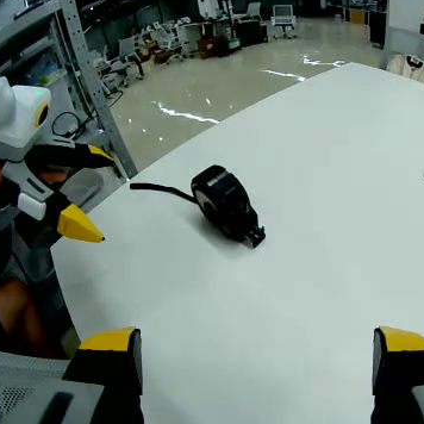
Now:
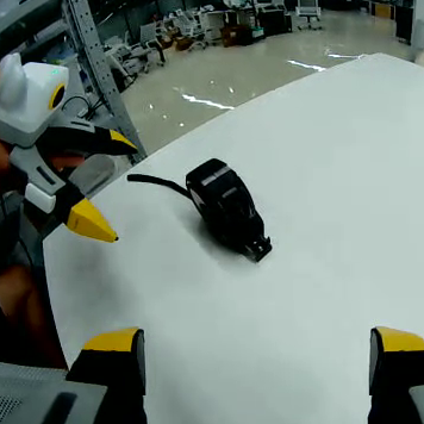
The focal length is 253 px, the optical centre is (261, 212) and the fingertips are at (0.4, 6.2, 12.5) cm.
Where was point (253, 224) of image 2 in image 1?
[249, 217]
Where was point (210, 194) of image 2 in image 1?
[215, 193]
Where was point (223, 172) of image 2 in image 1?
[223, 175]
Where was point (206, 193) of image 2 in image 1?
[212, 192]
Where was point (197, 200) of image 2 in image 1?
[202, 200]
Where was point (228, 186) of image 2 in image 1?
[229, 185]
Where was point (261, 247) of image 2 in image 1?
[256, 235]
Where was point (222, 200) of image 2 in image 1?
[225, 197]
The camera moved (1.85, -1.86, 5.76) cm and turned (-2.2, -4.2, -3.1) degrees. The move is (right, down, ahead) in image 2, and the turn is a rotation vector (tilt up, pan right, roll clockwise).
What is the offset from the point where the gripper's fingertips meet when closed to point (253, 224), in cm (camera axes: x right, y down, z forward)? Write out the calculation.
In image 1: (249, 217)
Lens distortion: small
Corrected for the turn = (249, 217) rotated by (2.2, 4.2, 3.1) degrees = (268, 207)
Parallax in y = 207 - 224 = -17 px
Pixels from centre = 207 - 212 = -5 px
Depth = (focal length * move down - pixels from centre * move ahead) / parallax = (253 * (-1.86) - (-5) * 5.76) / (-17) = (-470.58 - (-28.8)) / (-17) = -441.78 / (-17) = 26.0 cm
Right of the camera = (x - centre x) * depth / focal length = (253 - 261) * 26.0 / 253 = -0.8 cm
Down from the camera = (y - centre y) * depth / focal length = (224 - 212) * 26.0 / 253 = 1.2 cm
From the fingertips = (right, down, depth) - fingertips = (-0.8, 1.2, 26.0) - (0.4, 6.2, 12.5) = (-1.2, -5.0, 13.5) cm
Would the fingertips close on that exact spot? no
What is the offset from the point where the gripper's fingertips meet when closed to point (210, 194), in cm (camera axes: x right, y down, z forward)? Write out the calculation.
In image 1: (215, 193)
Lens distortion: small
Corrected for the turn = (215, 193) rotated by (2.2, 4.2, 3.1) degrees = (235, 181)
Parallax in x = 235 - 210 = 25 px
Pixels from centre = 235 - 261 = -26 px
Depth = (focal length * move right - pixels from centre * move ahead) / parallax = (253 * 1.85 - (-26) * 5.76) / 25 = (468.05 - (-149.76)) / 25 = 617.81 / 25 = 24.7 cm
Right of the camera = (x - centre x) * depth / focal length = (210 - 261) * 24.7 / 253 = -5.0 cm
Down from the camera = (y - centre y) * depth / focal length = (194 - 212) * 24.7 / 253 = -1.8 cm
From the fingertips = (right, down, depth) - fingertips = (-5.0, -1.8, 24.7) - (0.4, 6.2, 12.5) = (-5.4, -8.0, 12.2) cm
Would the fingertips close on that exact spot? no
